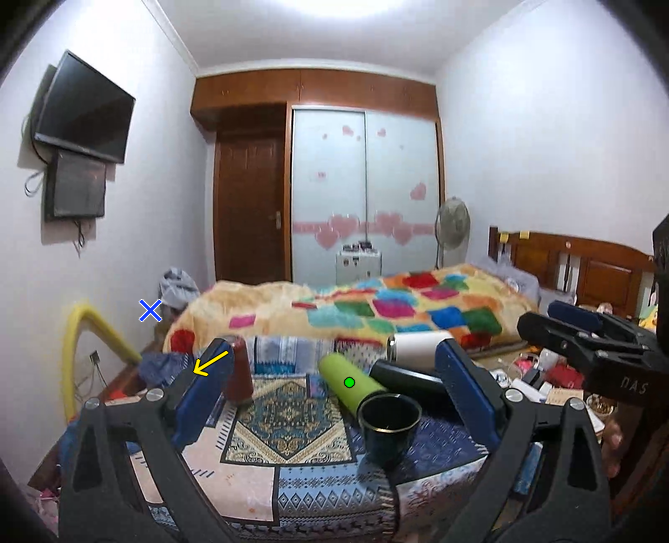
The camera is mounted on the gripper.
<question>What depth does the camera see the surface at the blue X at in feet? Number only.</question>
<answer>4.8</answer>
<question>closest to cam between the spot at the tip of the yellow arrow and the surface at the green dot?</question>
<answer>spot at the tip of the yellow arrow</answer>
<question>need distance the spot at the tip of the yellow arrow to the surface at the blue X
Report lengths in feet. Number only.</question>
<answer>6.2</answer>
